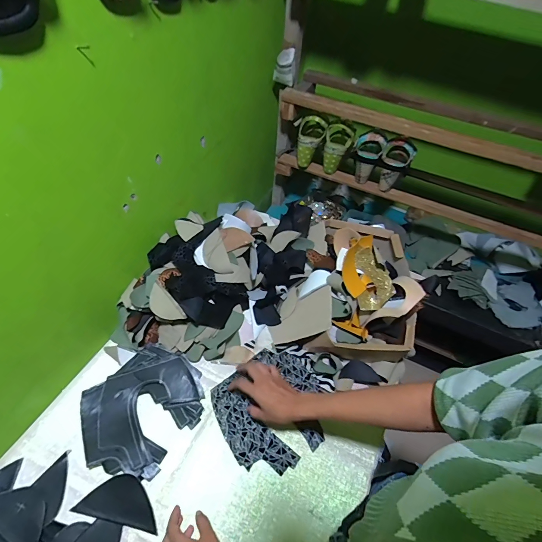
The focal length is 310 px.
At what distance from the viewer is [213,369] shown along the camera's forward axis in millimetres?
686

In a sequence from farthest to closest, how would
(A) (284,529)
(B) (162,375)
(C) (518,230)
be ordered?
1. (C) (518,230)
2. (B) (162,375)
3. (A) (284,529)

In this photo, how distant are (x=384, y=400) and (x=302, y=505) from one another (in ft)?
0.858

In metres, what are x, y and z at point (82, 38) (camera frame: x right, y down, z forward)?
(-0.240, -0.297, 0.401)

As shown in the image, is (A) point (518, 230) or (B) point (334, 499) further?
(A) point (518, 230)

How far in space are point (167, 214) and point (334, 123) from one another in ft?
1.759

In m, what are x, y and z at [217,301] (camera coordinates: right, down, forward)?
(-0.122, 0.070, 0.720)

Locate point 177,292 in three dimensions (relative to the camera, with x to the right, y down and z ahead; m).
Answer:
(-0.190, 0.044, 0.637)

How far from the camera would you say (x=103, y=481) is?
53.6 centimetres

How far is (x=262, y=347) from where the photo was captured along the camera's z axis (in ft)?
2.315

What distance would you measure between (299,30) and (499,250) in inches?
38.45

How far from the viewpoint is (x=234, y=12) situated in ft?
2.197

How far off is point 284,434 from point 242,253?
393 mm

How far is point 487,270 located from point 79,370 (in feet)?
4.084

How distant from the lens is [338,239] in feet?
2.341

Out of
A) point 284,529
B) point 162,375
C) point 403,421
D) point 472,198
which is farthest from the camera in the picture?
point 472,198

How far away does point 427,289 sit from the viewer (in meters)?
0.700

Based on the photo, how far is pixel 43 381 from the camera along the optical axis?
0.574 m

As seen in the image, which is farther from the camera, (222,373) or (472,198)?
(472,198)

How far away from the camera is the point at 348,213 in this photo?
117.6 cm

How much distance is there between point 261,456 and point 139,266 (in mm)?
457

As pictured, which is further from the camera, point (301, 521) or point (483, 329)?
point (483, 329)

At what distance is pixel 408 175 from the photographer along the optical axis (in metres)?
1.054
